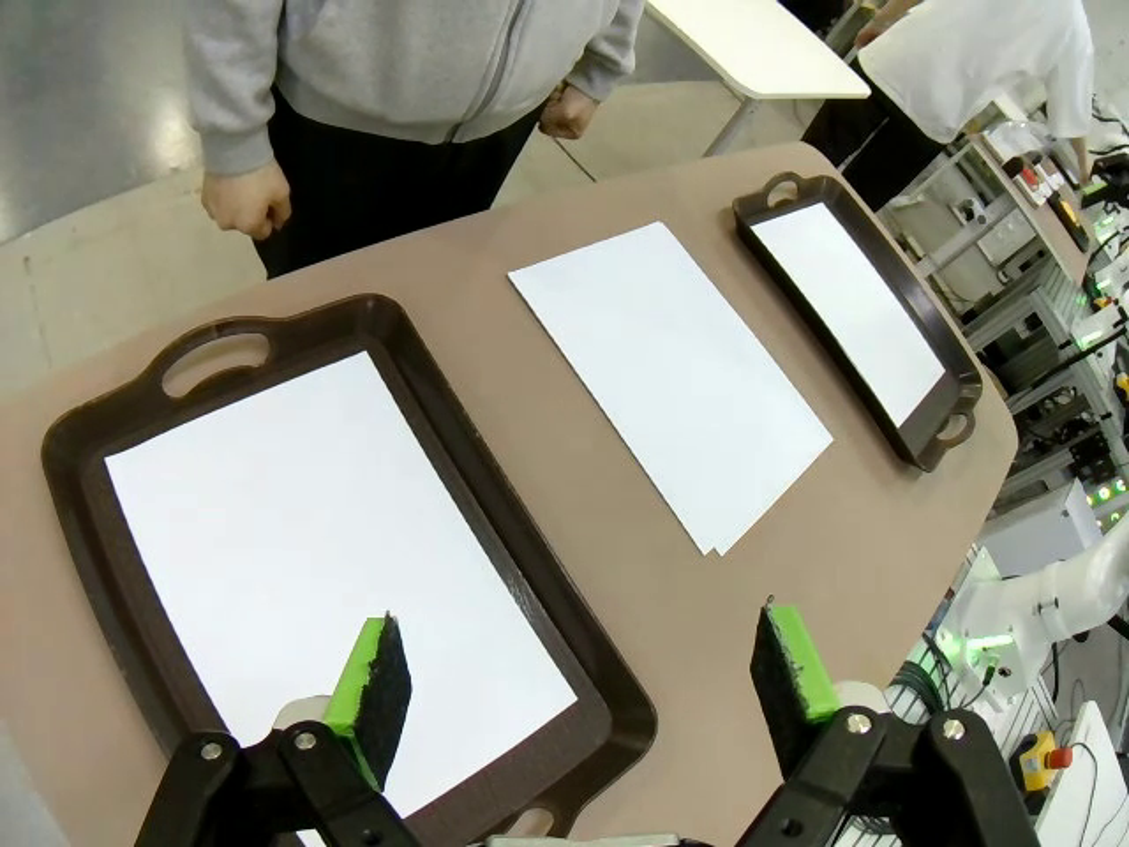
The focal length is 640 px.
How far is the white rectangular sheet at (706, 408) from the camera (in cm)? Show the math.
Actual span ≈ 30.0 cm
Opposite edges: (592, 245), (772, 502)
Span in pixels = √((772 − 592)² + (502 − 245)²) = 314 px
Depth = focal length × actual span ÷ span in pixels = 640 × 30.0 ÷ 314 = 61.1 cm
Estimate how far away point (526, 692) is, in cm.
40.5
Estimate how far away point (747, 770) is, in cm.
44.1
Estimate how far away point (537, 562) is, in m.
0.432
